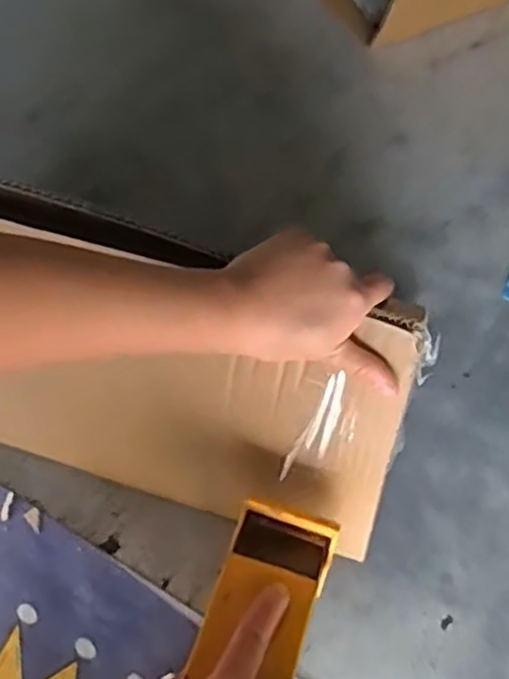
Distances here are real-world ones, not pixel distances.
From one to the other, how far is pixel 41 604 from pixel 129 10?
96.8 cm

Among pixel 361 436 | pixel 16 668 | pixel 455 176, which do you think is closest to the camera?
pixel 361 436

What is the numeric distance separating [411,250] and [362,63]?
11.24 inches

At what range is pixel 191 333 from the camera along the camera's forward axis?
39.1cm

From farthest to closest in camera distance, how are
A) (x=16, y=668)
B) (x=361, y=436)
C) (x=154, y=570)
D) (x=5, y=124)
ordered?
(x=16, y=668), (x=5, y=124), (x=154, y=570), (x=361, y=436)

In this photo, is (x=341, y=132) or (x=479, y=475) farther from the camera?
(x=341, y=132)

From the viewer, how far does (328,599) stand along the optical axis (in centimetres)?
52.0

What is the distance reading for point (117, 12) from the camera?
879 mm

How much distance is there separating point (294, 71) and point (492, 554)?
1.894 feet

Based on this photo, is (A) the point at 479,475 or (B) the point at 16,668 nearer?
(A) the point at 479,475

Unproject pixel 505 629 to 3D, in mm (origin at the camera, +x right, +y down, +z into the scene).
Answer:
(174, 199, 492)

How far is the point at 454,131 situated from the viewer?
749 mm

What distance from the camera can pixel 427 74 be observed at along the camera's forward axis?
31.50 inches

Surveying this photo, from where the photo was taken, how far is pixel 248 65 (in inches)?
33.03

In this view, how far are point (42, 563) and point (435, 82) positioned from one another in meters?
1.036

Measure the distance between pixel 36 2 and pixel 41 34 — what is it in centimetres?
5.7

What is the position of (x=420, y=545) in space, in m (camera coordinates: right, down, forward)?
(0.123, 0.151, 0.527)

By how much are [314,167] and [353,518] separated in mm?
381

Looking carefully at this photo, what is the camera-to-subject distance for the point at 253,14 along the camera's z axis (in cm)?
88.0

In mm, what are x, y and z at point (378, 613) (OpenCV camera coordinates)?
(88, 191, 509)

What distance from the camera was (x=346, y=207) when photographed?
693 millimetres

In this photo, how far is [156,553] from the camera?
1.800 ft

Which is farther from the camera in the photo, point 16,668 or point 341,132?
point 16,668
